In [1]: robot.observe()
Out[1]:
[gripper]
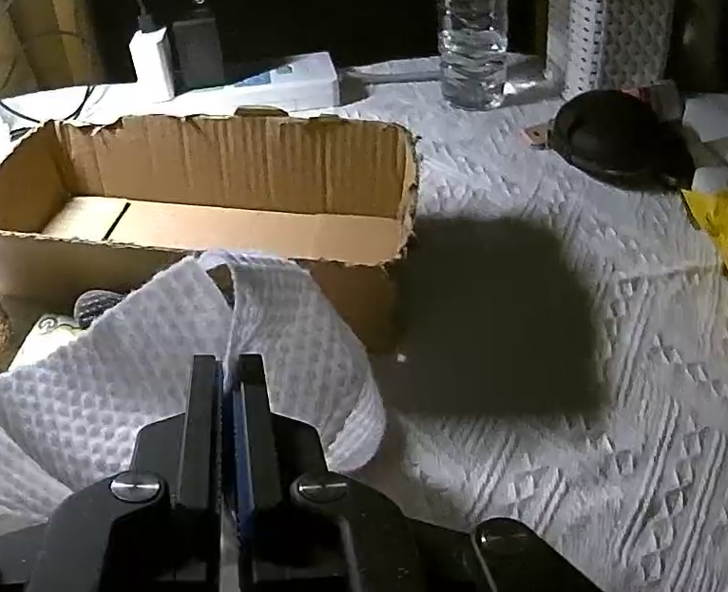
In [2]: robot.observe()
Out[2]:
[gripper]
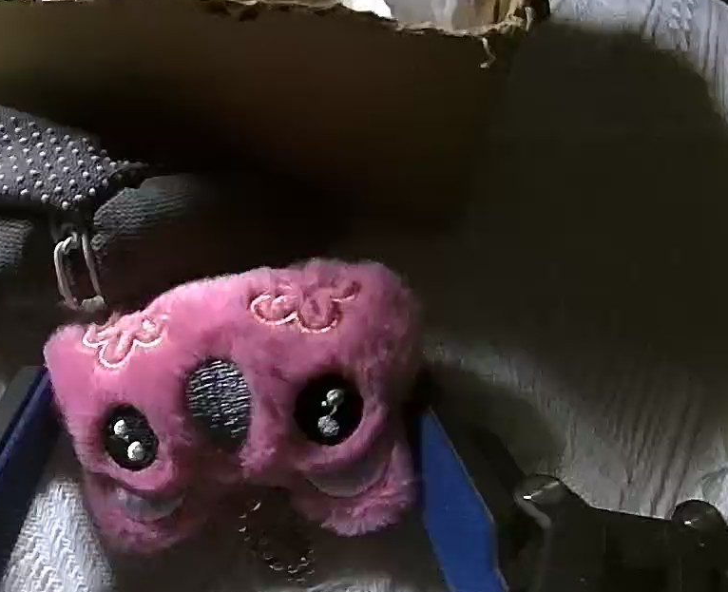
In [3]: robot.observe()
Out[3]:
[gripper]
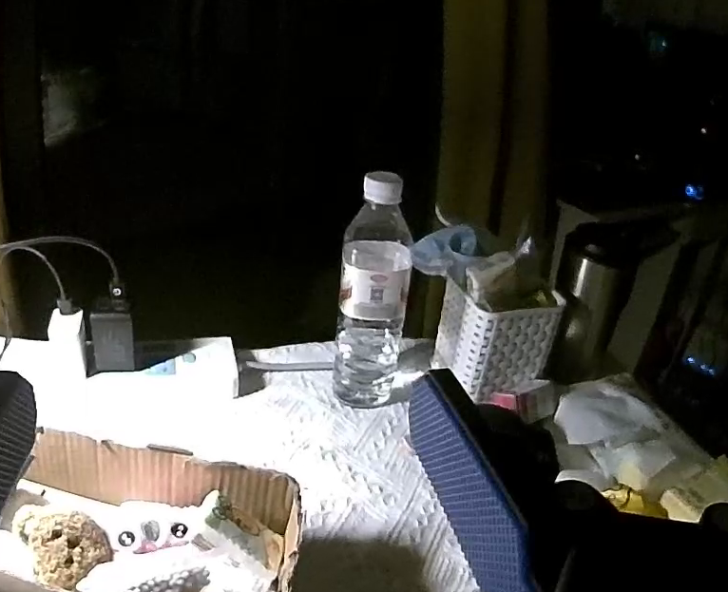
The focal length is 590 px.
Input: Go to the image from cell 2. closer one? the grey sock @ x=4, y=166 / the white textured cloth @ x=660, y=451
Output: grey sock
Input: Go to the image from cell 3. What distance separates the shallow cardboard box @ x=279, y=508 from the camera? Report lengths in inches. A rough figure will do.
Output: 16
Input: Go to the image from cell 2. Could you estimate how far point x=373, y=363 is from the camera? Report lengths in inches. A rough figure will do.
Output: 4
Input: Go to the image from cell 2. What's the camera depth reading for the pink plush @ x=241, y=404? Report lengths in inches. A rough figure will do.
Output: 4
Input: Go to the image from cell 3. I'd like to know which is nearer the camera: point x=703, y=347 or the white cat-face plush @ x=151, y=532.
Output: white cat-face plush @ x=151, y=532
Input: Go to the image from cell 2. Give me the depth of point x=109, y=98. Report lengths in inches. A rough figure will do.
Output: 5
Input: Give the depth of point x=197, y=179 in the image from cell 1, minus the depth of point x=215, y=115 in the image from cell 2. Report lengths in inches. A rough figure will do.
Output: 10
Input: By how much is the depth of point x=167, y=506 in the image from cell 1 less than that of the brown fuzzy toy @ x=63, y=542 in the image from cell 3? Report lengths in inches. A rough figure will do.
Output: 9
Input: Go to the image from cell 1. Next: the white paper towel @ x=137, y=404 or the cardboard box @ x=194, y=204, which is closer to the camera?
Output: white paper towel
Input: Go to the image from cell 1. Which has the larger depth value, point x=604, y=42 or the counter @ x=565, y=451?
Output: point x=604, y=42
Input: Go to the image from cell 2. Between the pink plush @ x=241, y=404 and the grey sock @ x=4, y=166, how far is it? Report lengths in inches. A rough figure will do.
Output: 3
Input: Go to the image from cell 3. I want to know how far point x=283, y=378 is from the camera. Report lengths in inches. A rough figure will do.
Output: 24
